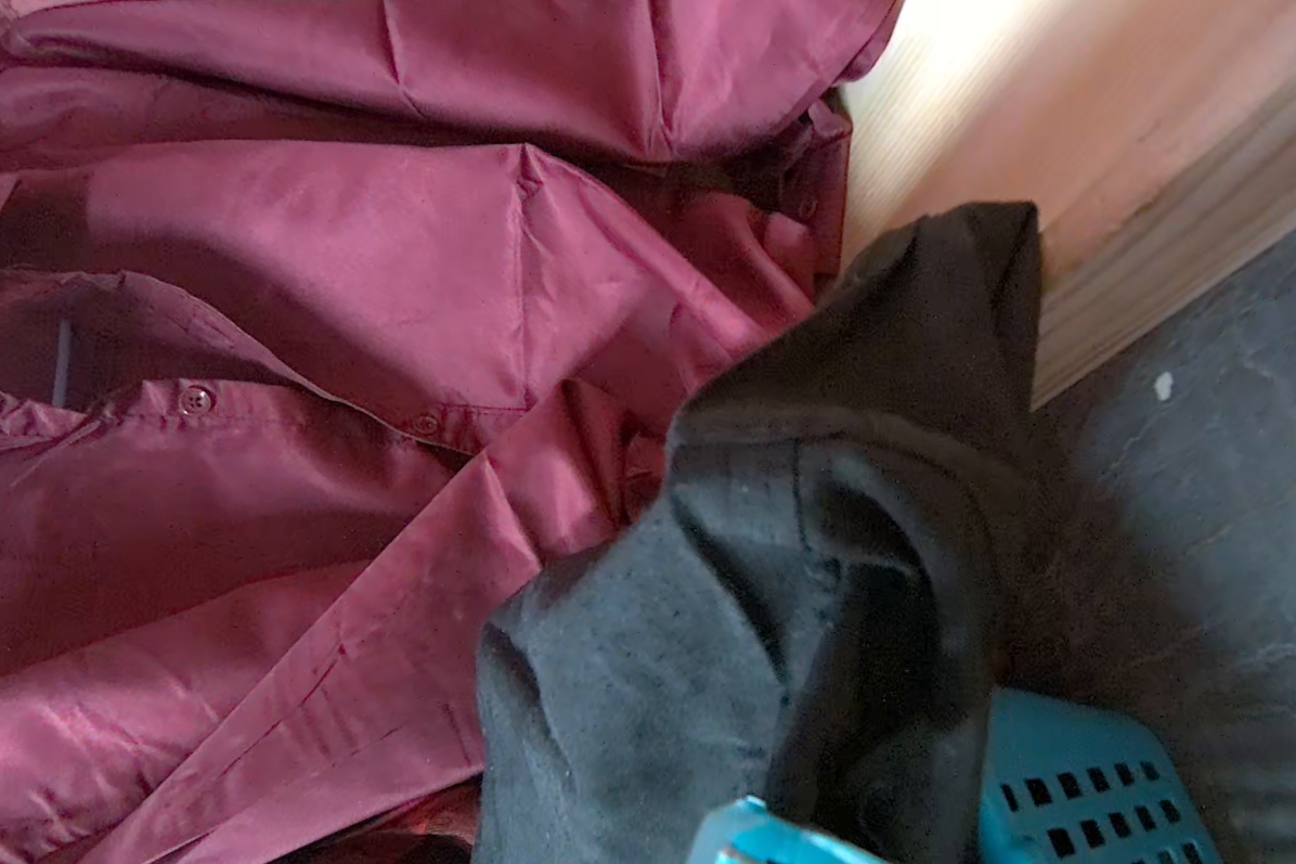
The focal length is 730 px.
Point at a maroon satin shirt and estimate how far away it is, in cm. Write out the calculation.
Position in the image: (398, 241)
Edge pixels: (92, 5), (452, 783)
Apparent span = sqrt((452 - 92)**2 + (783 - 5)**2) = 857 px
Physical span ~ 38.6 cm
Depth = focal length * physical span / apparent span = 730 * 38.6 / 857 = 32.9 cm
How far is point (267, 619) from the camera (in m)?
0.280
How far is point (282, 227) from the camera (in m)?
0.329
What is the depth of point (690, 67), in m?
0.335
